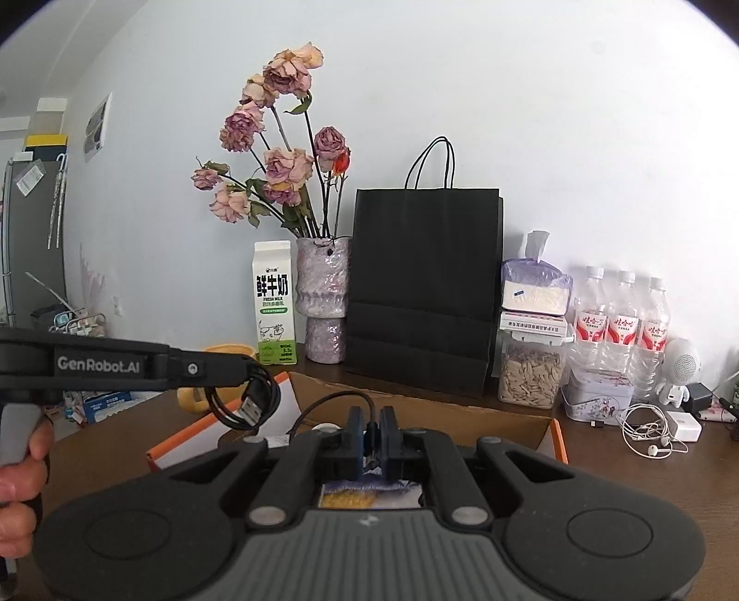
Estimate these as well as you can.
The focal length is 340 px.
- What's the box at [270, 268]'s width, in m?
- It's about 0.071 m across.
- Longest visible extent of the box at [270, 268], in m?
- Maybe 0.232 m.
